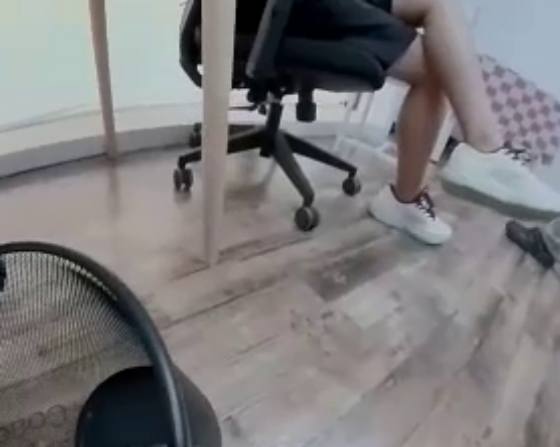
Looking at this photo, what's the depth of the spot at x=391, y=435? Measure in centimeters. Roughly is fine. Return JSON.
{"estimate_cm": 43}
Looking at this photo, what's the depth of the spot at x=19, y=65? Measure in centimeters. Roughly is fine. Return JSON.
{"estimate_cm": 87}
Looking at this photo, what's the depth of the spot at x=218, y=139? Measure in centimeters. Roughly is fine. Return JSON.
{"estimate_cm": 52}
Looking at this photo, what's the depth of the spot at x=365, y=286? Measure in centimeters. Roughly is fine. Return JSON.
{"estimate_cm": 74}
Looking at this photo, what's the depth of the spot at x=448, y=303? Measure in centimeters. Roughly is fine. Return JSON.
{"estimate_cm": 80}
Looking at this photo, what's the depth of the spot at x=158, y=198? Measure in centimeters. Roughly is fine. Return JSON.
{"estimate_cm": 83}
